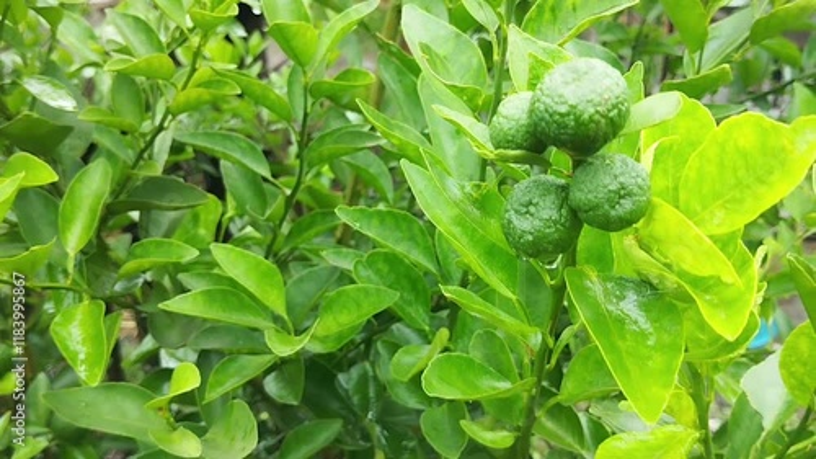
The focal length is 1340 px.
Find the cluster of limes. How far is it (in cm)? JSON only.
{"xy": [581, 134], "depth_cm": 53.1}
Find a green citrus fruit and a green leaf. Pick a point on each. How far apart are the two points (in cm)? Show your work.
Green citrus fruit: pixel (580, 106), depth ≈ 52.6 cm
Green leaf: pixel (632, 335), depth ≈ 56.7 cm
Gap across the image ≈ 9.7 cm
Depth gap = 56.7 - 52.6 = 4.1 cm
Total distance = √(gap across the image² + depth gap²) = √(9.7² + 4.1²) = 10.5 cm
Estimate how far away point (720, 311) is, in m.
0.555
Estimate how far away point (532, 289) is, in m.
0.708
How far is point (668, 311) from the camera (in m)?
0.571
